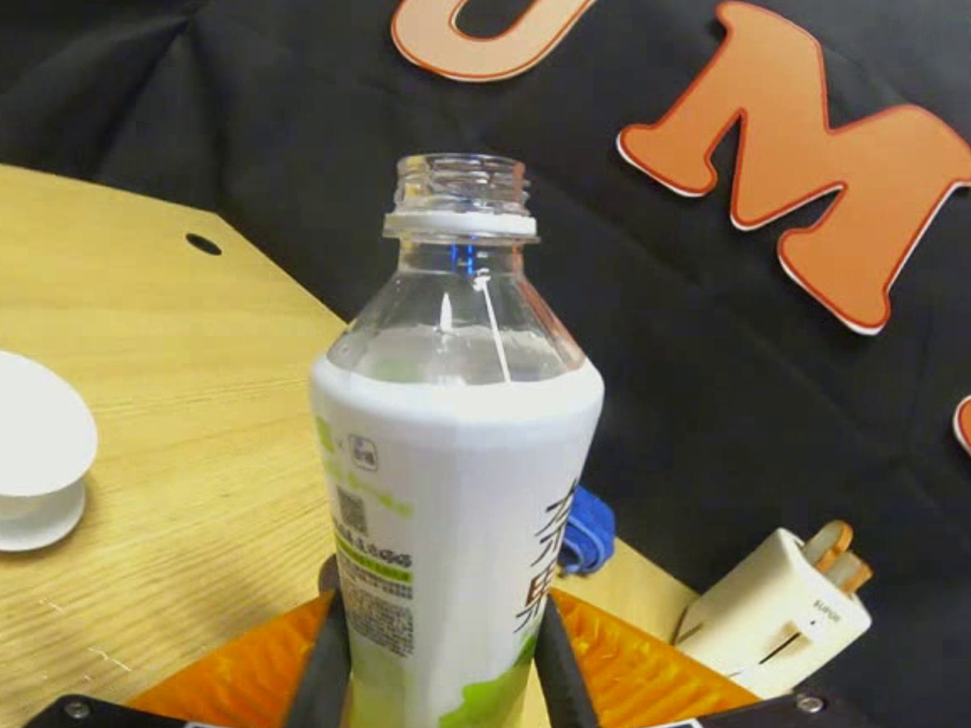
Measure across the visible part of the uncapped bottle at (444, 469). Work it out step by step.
Real span ≈ 4.2 cm
Endpoints: (320, 437), (569, 501)
Span in pixels = √((569 − 320)² + (501 − 437)²) = 257 px
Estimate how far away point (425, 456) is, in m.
0.075
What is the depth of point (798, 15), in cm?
38.4
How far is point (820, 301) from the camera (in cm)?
42.0
